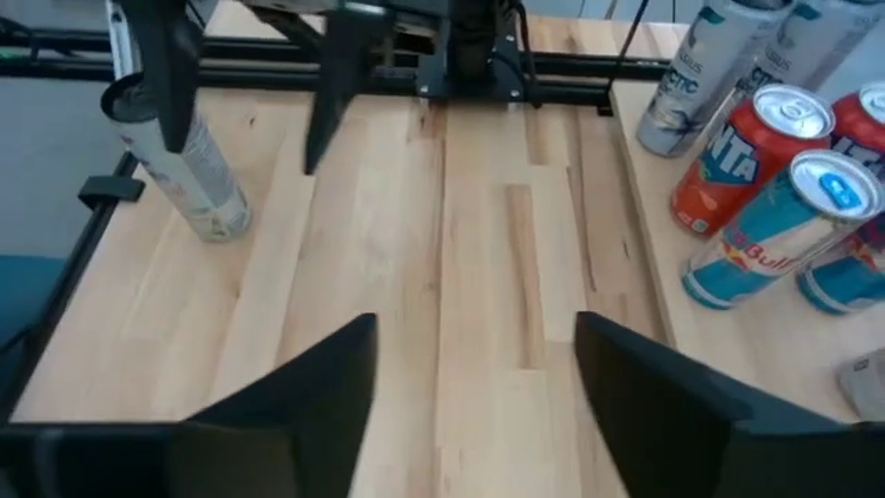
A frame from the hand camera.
Query: Pushing the white can at pixel 191,173 rightward: does that bring it nearer the image centre?
Result: yes
Query: In this photo, which edge of the white can at pixel 191,173 faces toward the red-and-white can at pixel 859,133: left or right?
Result: right
Query: Which vertical edge of the frame is the closest one to the blue can at pixel 819,199, right or left?
Result: right
